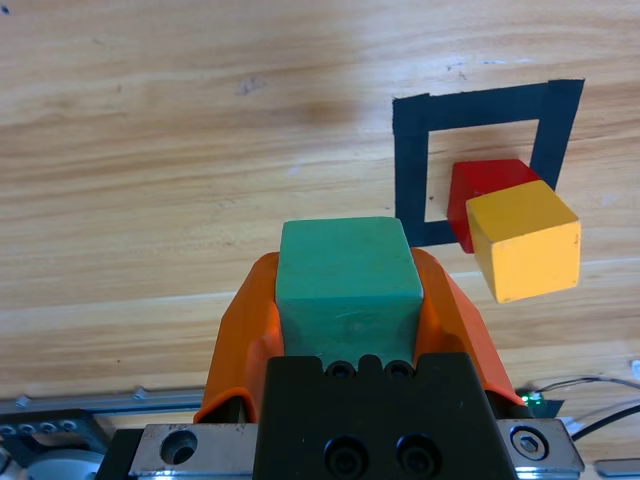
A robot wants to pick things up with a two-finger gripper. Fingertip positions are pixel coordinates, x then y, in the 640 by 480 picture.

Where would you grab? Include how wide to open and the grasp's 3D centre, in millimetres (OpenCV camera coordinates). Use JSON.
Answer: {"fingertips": [[432, 234], [585, 226]], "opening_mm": 80, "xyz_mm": [99, -7, 205]}

